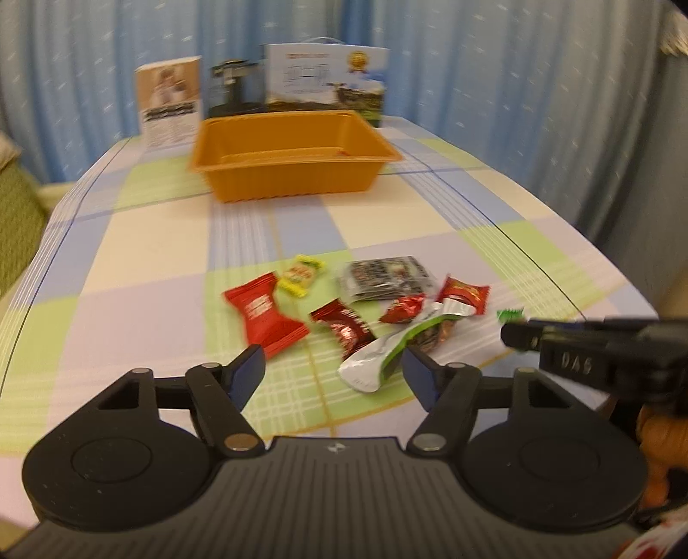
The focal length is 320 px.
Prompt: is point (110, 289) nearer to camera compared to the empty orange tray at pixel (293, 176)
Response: yep

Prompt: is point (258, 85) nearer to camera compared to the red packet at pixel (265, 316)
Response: nope

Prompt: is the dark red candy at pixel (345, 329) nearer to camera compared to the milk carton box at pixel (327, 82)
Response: yep

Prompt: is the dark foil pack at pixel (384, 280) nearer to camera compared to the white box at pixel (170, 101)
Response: yep

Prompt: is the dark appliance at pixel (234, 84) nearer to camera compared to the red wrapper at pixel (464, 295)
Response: nope

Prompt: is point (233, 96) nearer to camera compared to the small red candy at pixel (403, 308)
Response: nope

